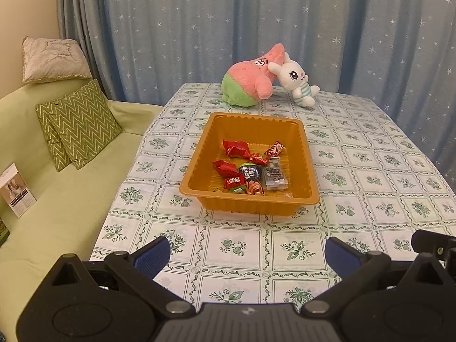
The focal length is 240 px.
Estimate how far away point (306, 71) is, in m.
0.904
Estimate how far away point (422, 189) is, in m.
0.461
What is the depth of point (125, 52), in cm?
106.1
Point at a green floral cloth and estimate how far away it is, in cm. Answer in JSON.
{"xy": [380, 190], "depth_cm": 45.4}
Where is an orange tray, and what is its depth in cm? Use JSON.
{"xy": [258, 131], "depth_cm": 53.8}
